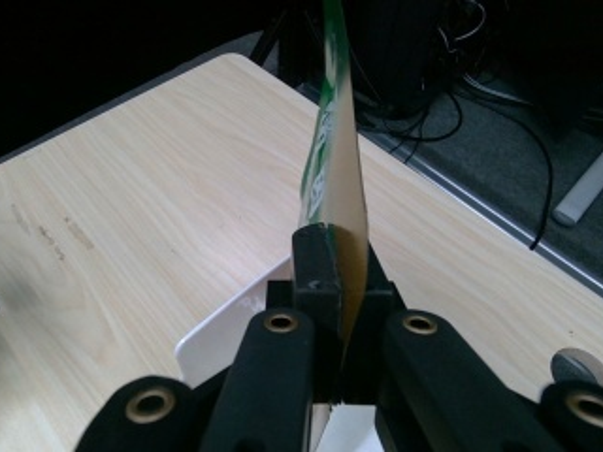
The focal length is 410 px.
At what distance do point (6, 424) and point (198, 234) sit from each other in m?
0.21

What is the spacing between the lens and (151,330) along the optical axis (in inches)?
13.56

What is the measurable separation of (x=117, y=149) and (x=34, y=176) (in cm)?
9.1

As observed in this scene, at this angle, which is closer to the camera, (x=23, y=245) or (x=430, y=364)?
(x=430, y=364)

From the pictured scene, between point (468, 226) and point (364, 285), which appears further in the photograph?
point (468, 226)

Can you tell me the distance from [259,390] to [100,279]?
362mm

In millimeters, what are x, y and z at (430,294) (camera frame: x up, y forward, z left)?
(-63, 381, -118)

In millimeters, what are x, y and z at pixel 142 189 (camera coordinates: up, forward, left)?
(39, 430, 170)

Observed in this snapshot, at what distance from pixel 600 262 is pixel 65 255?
1.40 metres

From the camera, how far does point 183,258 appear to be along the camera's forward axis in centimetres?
38.5

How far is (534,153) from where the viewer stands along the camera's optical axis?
4.872ft

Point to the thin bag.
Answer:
(336, 170)

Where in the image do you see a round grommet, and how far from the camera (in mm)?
(577, 368), 371 mm

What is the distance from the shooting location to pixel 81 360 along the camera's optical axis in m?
0.33

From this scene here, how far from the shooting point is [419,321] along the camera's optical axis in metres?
0.07

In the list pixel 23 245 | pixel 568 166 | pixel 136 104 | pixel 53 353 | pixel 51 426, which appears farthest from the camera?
pixel 568 166

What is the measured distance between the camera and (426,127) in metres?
1.54

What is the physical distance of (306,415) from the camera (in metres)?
0.05

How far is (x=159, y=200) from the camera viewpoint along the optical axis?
16.64 inches
